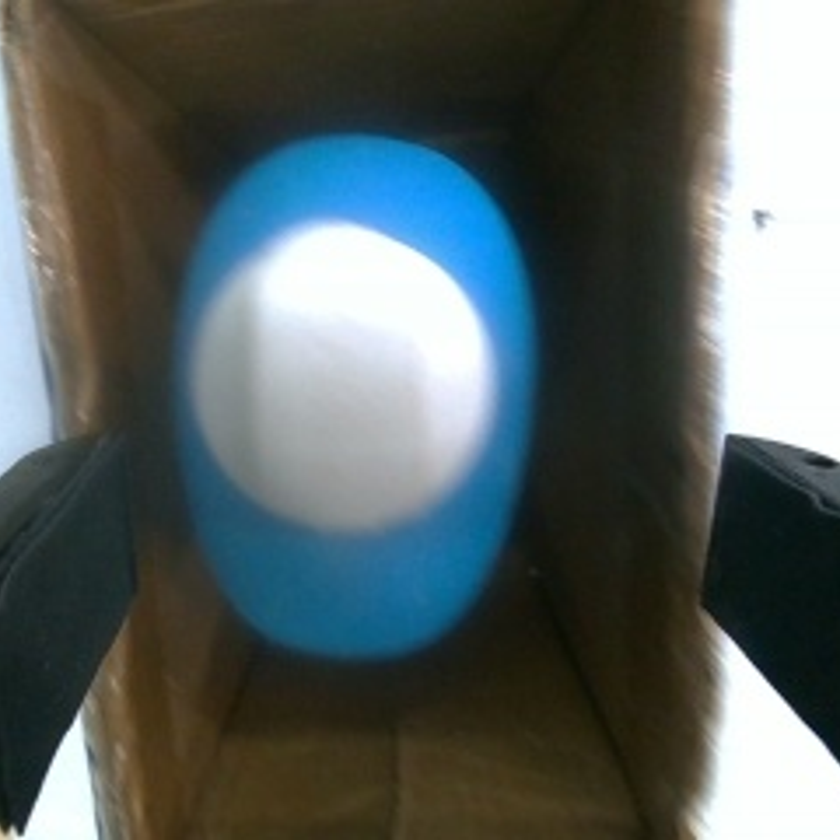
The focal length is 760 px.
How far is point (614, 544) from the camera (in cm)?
14.1
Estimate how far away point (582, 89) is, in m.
0.157
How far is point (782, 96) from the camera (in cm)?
25.5
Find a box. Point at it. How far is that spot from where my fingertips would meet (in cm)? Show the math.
Where the fingertips would meet: at (408, 471), depth ≈ 11.4 cm
Box: at (526, 733), depth ≈ 15.4 cm
Forward = object depth - fingertip depth = 15.4 - 11.4 = 4.0 cm
Right of the fingertips ≈ 2.8 cm
Down from the fingertips ≈ 5.6 cm
Straight-line distance = √(forward² + right² + down²) = √(4.0² + 2.8² + 5.6²) = 7.4 cm
